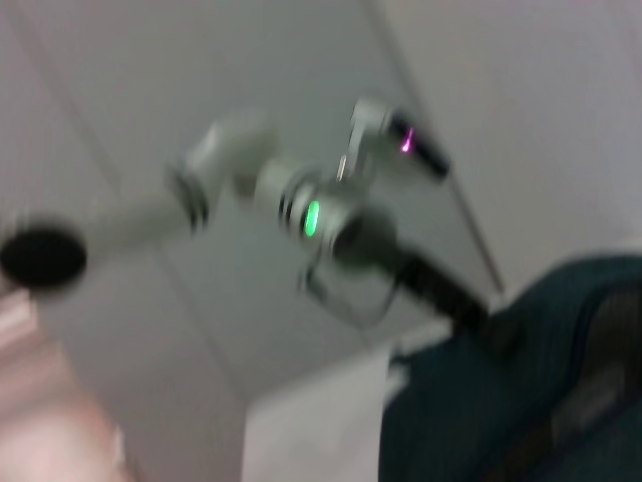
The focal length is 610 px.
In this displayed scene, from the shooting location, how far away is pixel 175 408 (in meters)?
1.411

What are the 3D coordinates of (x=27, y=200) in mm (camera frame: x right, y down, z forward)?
(-631, -90, 1289)

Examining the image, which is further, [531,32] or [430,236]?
[430,236]

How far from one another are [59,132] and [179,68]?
28.0 centimetres

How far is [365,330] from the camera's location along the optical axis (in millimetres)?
1412

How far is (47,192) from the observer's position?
4.233ft

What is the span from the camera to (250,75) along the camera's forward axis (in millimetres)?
1263

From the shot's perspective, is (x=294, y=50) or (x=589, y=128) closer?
(x=589, y=128)

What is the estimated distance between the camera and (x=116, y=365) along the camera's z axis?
1.376 m

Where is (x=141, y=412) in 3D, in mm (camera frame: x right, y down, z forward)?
(-427, 389, 1406)

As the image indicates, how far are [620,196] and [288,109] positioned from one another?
2.357 feet

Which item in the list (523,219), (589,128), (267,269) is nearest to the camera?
(589,128)

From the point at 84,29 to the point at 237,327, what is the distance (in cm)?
70.1

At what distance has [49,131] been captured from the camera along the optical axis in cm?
126.5

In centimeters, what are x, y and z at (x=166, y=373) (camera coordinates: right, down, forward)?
(-36.9, 29.7, 139.1)

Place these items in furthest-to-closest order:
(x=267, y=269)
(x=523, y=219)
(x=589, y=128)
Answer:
(x=267, y=269)
(x=523, y=219)
(x=589, y=128)

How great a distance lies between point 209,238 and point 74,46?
470 mm

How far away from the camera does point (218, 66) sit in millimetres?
1257

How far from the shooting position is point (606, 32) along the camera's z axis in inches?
24.51

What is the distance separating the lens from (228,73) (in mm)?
1261

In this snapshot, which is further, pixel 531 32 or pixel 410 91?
pixel 410 91

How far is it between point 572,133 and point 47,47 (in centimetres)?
101.5

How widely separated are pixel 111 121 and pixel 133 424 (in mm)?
685
